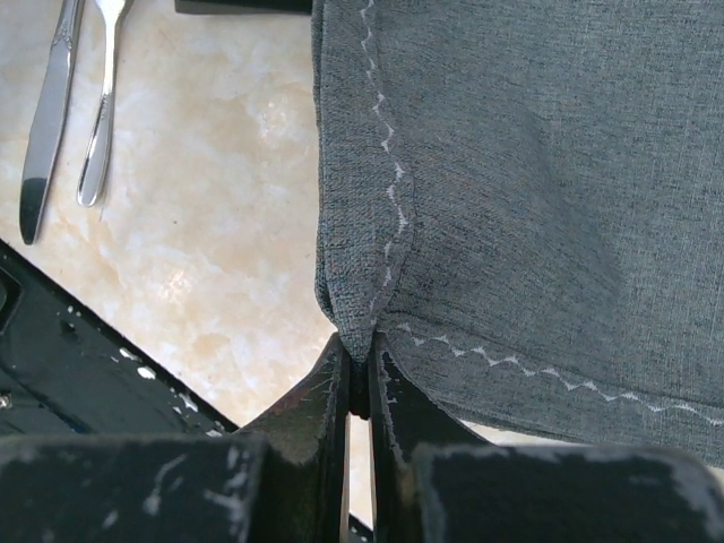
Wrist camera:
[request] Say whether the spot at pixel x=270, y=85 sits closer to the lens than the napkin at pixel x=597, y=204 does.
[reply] no
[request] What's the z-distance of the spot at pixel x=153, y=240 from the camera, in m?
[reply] about 0.295 m
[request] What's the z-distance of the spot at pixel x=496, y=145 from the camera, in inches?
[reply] about 8.3 in
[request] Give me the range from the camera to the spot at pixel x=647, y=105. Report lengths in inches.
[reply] about 8.8 in
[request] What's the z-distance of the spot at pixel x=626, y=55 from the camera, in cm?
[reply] about 22.5 cm
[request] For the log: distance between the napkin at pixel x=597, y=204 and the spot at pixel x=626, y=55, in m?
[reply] about 0.071 m
